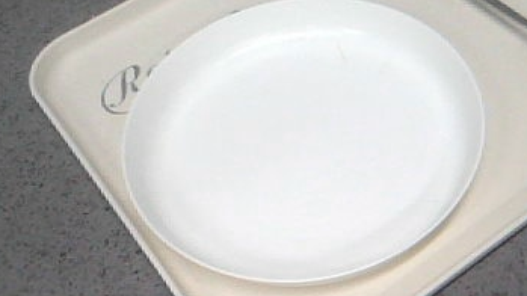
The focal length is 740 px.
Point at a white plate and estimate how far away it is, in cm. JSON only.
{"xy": [305, 138], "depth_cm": 38.9}
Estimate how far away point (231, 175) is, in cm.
38.1
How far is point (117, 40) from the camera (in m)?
0.449
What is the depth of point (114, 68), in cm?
43.6
